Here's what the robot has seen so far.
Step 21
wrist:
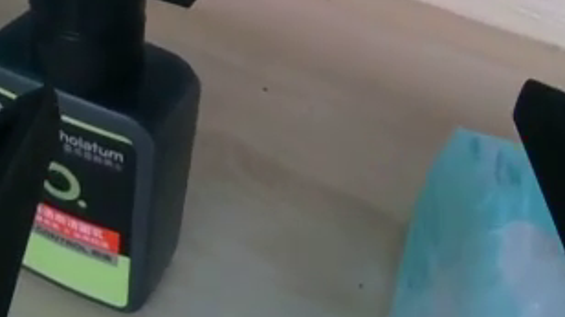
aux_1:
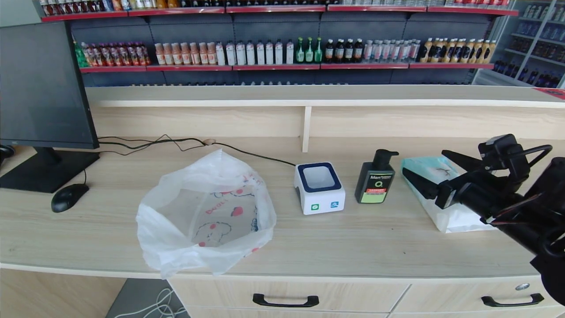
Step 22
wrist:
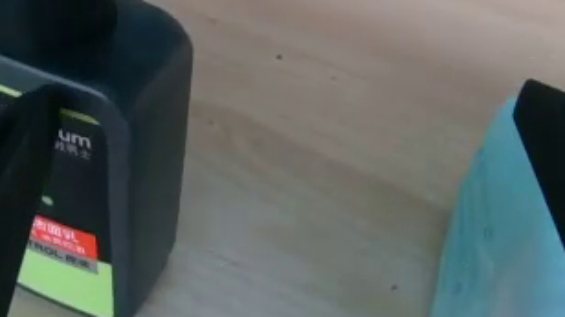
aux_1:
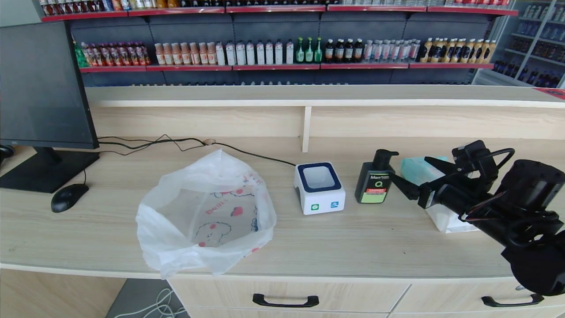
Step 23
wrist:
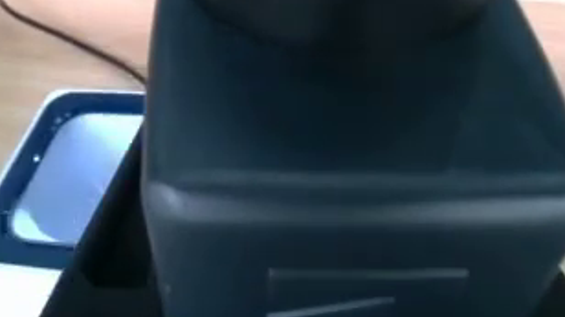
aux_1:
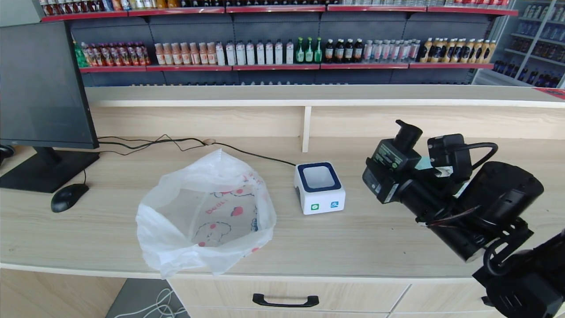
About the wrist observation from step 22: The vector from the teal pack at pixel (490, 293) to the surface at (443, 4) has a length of 214mm.
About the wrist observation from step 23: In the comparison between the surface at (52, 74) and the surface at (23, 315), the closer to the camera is the surface at (23, 315).
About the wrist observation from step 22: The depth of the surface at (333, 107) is 276mm.
